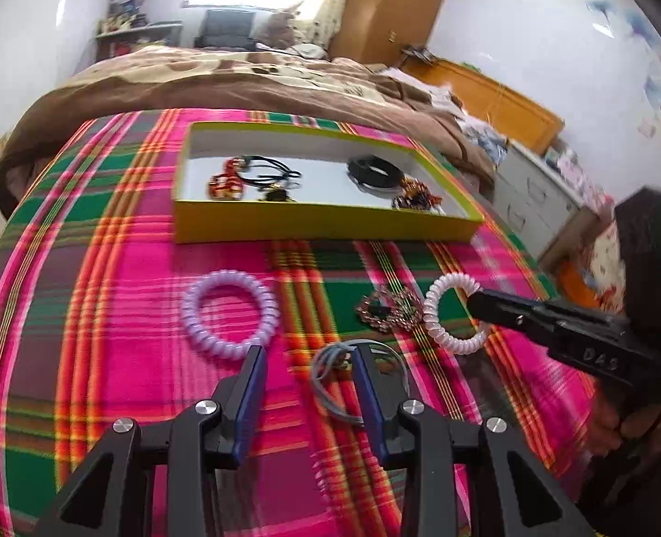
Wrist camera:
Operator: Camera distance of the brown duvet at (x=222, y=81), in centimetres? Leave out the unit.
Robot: 65.3
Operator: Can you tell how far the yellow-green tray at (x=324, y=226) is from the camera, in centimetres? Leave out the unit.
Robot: 20.1
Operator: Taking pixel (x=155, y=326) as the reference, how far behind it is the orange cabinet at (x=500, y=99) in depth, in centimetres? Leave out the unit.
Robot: 111.1
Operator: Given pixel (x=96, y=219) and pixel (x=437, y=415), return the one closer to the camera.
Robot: pixel (x=437, y=415)
